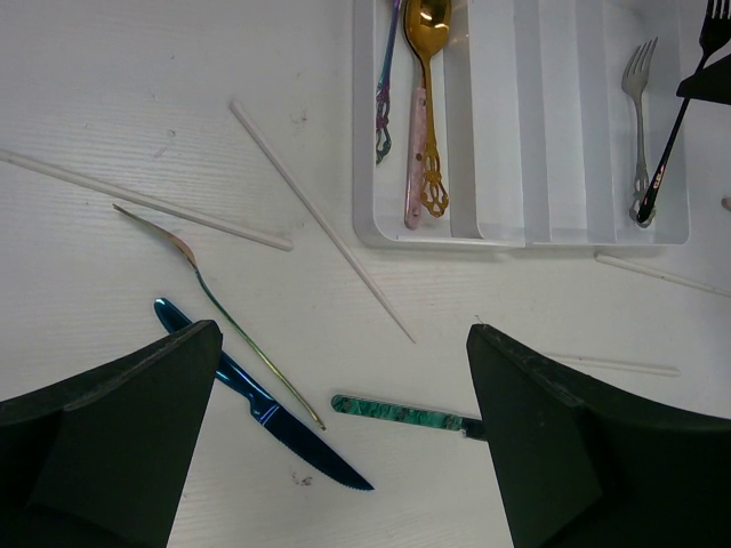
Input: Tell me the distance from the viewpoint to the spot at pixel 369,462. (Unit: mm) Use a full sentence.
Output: In camera coordinates, the spot at pixel 369,462 has a depth of 350 mm.
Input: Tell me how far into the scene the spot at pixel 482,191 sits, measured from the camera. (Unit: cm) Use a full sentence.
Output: The spot at pixel 482,191 lies at roughly 39.3 cm from the camera.
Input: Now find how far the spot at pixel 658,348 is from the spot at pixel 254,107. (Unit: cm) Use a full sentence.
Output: The segment joining the spot at pixel 254,107 and the spot at pixel 658,348 has a length of 46.9 cm.
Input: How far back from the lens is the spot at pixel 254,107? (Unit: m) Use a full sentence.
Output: From the viewpoint of this photo, the spot at pixel 254,107 is 0.326 m away.
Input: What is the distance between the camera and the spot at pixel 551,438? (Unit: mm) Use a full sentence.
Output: The spot at pixel 551,438 sits 88 mm from the camera.
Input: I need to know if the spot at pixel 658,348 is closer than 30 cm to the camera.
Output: no
